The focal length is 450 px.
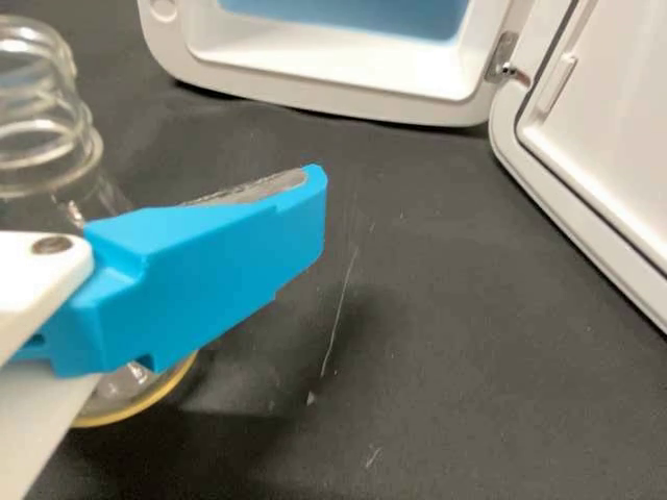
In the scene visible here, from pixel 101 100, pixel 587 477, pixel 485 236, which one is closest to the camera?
pixel 587 477

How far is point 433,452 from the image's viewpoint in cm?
19.4

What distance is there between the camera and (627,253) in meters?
0.26

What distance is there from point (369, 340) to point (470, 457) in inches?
2.64

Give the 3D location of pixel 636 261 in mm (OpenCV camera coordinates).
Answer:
(168, 6, 252)

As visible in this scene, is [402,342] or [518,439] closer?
[518,439]

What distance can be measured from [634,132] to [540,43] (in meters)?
0.08

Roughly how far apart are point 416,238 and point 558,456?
0.13 m

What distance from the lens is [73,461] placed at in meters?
0.17

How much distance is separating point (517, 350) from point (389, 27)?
0.29 metres

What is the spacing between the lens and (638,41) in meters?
0.23

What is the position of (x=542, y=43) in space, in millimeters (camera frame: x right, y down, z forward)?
(131, -127, 281)

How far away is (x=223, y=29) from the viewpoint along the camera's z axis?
355 mm

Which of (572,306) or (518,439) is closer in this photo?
(518,439)

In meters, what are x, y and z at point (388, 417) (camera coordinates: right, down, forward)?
(0.026, 0.074, 0.202)

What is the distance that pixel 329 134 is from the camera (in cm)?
33.9

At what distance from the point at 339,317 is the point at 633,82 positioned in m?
0.20

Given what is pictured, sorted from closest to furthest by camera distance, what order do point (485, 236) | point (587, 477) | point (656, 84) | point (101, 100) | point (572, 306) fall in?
point (587, 477) < point (656, 84) < point (572, 306) < point (485, 236) < point (101, 100)

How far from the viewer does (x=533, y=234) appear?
11.58 inches

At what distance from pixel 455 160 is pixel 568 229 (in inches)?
3.60

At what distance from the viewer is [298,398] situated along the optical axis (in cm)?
20.2

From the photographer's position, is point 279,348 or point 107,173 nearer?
point 279,348

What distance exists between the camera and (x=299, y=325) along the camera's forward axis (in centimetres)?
22.7
